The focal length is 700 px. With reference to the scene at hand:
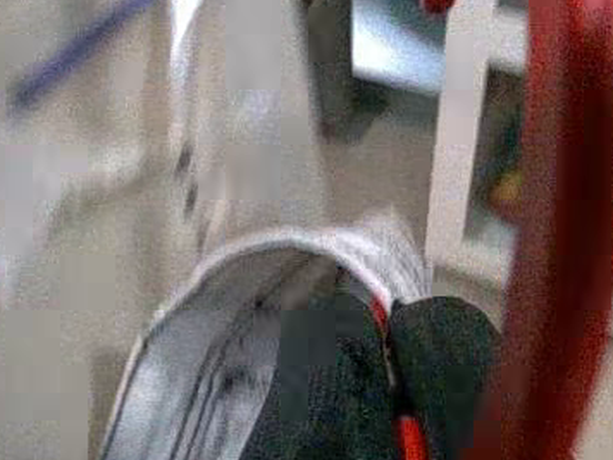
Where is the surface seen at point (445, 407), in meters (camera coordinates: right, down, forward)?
(0.013, 0.017, 0.065)

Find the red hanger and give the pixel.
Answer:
(543, 198)

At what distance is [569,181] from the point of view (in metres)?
0.062

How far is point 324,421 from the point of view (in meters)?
0.063

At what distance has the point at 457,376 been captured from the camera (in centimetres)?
6.9

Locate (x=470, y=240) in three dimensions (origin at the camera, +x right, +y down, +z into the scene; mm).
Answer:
(261, 17, 1088)

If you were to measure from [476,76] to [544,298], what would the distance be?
0.886 meters

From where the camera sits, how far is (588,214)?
6.1 centimetres

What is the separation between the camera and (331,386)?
0.220 feet

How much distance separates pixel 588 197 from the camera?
6.1 centimetres

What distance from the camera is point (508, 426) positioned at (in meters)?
0.062

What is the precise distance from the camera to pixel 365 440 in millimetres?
61

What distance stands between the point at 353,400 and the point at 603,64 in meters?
0.038
